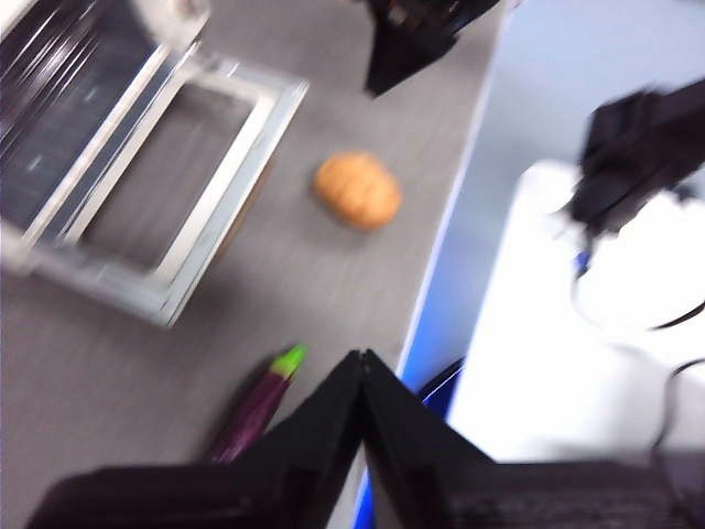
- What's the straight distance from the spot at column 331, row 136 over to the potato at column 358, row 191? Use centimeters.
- Best guess: 11.3 cm.
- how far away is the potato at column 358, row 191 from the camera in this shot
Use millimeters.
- Approximately 485 mm.
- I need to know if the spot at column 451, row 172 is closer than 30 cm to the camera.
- no
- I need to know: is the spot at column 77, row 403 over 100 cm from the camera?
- no
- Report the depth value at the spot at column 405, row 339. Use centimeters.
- Close to 48.0 cm.
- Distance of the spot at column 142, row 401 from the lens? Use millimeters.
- Somewhere near 461 mm.
